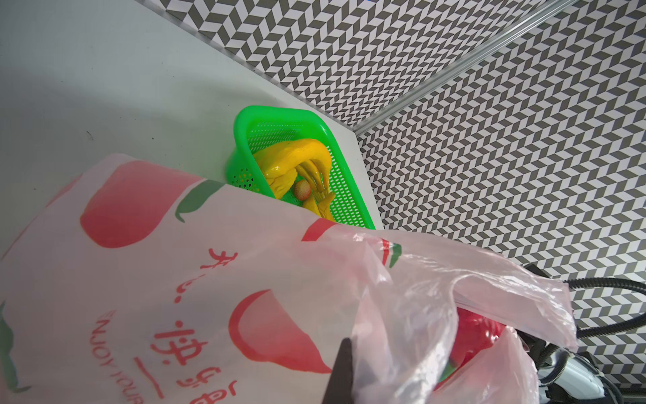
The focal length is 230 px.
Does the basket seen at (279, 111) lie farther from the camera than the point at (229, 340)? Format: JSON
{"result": true}
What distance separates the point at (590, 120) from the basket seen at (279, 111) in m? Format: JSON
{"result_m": 0.804}
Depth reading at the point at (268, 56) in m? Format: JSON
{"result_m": 0.509}
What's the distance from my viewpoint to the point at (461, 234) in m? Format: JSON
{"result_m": 0.784}
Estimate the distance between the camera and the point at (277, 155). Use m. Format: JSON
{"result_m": 0.349}
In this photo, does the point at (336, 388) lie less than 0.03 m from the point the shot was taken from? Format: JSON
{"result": false}
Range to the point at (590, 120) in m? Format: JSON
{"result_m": 0.608}
